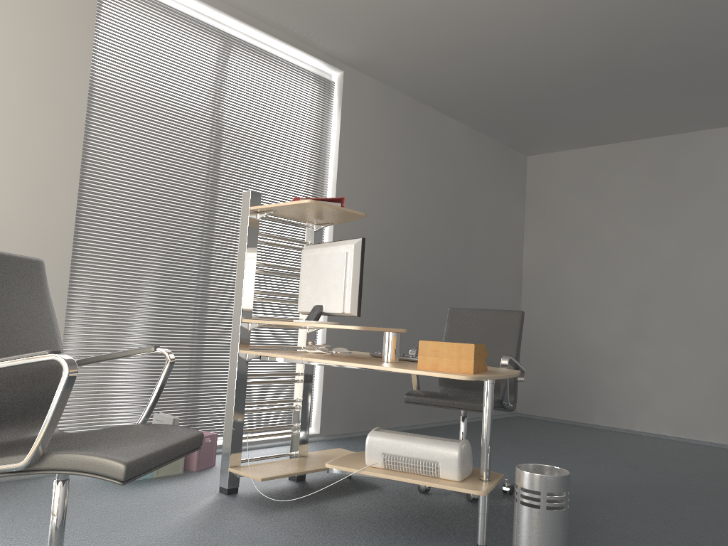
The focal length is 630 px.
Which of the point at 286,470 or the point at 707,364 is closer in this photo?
the point at 286,470

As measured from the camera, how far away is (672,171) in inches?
247

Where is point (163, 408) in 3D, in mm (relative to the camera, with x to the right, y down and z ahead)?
(-1256, 847, 3942)

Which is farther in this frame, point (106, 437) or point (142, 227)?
point (142, 227)

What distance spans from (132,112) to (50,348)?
2.23 meters

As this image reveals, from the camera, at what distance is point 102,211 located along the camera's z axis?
3666mm

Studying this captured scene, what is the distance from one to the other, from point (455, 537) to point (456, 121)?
4.45 meters

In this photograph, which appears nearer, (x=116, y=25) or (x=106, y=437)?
(x=106, y=437)

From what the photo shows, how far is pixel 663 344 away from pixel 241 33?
4.80 meters

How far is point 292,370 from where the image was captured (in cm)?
473

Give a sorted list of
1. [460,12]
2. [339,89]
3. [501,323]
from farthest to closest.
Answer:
[339,89], [460,12], [501,323]

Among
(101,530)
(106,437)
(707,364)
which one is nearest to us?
(106,437)

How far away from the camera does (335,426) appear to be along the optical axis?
497 cm

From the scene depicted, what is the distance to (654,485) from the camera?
3993 mm

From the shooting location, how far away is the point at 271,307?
181 inches

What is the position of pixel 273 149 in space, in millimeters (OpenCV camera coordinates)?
(-665, -905, 4624)

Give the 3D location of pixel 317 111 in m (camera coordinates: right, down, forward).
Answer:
(-0.37, -1.27, 4.96)

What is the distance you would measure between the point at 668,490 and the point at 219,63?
13.1ft

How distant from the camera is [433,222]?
597cm

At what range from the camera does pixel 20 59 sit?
10.8 ft

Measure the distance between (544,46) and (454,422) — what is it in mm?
3509

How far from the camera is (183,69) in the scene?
408 centimetres

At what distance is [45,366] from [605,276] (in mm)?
5858
